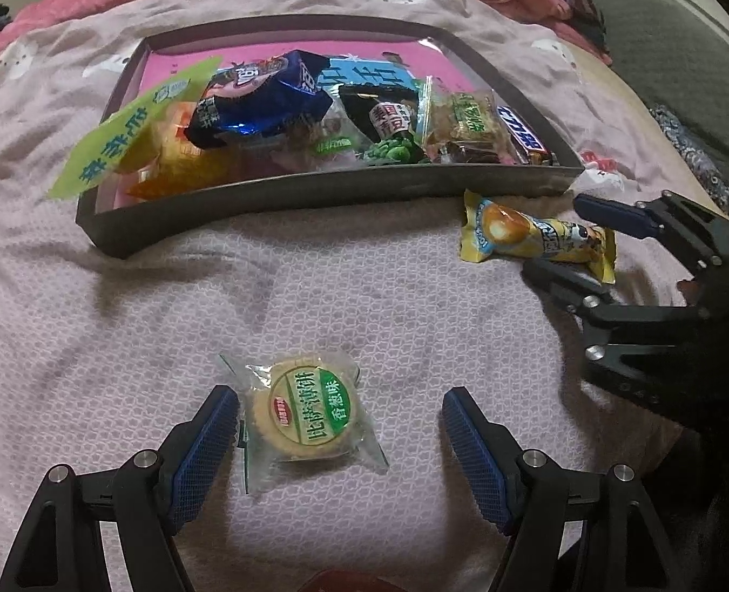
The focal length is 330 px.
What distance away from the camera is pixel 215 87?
4.50 inches

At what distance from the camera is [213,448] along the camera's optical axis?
3.30 inches

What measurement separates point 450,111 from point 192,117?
0.489 ft

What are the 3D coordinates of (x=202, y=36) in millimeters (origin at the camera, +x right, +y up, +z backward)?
(-138, 233, -202)

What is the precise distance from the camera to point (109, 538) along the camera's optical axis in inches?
2.89

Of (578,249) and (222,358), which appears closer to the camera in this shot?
(222,358)

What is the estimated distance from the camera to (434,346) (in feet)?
0.458

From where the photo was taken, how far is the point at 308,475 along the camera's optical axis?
0.348 feet

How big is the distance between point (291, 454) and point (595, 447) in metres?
0.147

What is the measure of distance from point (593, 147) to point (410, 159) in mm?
282

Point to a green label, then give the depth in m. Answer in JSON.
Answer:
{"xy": [311, 415], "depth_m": 0.097}

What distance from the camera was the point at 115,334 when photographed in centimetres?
10.5

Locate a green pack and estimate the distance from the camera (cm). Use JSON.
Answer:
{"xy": [135, 133], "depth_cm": 9.8}

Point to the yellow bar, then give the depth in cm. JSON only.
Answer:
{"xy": [534, 233], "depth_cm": 16.2}

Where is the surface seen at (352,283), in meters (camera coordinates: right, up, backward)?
(-0.005, 0.006, -0.145)

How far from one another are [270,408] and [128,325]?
0.070 metres

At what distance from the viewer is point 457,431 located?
10.2 cm

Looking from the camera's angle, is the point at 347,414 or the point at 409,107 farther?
the point at 409,107

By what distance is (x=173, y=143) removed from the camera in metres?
0.124

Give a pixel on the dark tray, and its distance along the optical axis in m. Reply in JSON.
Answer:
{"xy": [329, 198], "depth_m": 0.144}
